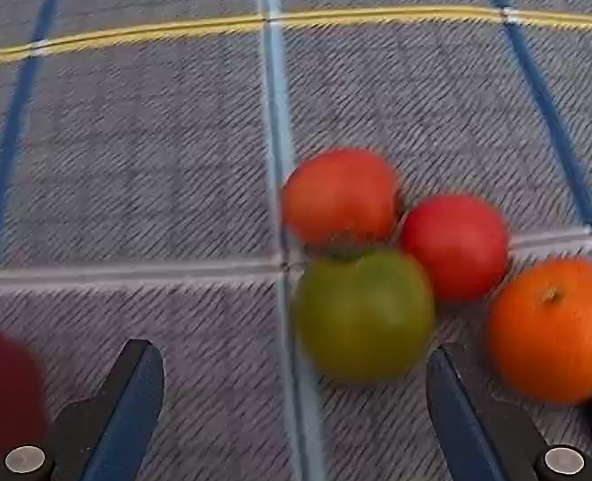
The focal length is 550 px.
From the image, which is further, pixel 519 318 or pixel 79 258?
pixel 79 258

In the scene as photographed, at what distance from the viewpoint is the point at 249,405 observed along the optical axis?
0.150 m

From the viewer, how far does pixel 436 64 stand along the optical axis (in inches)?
8.01

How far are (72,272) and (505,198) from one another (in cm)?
14.5

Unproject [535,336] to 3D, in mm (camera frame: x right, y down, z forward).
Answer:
(59, 24, 126)

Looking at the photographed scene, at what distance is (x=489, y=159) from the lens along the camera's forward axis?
184 millimetres

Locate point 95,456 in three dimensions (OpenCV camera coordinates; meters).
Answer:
(-0.032, 0.035, 0.079)

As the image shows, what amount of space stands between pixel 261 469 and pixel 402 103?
0.134m

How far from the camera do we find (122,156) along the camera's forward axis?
18.8 cm

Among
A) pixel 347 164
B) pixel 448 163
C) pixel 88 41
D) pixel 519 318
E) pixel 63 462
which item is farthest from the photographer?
pixel 88 41

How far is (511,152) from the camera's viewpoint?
18.5 centimetres

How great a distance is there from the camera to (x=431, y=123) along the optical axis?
0.191m

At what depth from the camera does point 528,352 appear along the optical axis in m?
0.128

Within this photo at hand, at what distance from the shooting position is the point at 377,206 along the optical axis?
14.8 centimetres

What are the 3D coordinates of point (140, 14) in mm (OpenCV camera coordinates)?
(-69, -99, 222)

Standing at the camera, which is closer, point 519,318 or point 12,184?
point 519,318

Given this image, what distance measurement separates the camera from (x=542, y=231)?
0.170 metres

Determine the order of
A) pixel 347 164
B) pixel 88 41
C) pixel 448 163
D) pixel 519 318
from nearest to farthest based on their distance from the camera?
pixel 519 318 < pixel 347 164 < pixel 448 163 < pixel 88 41

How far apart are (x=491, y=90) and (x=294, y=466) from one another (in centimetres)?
15.2

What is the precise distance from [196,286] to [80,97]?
95 mm

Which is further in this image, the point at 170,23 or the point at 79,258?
the point at 170,23

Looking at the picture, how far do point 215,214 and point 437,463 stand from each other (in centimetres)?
10.2

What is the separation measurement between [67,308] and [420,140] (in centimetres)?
13.1
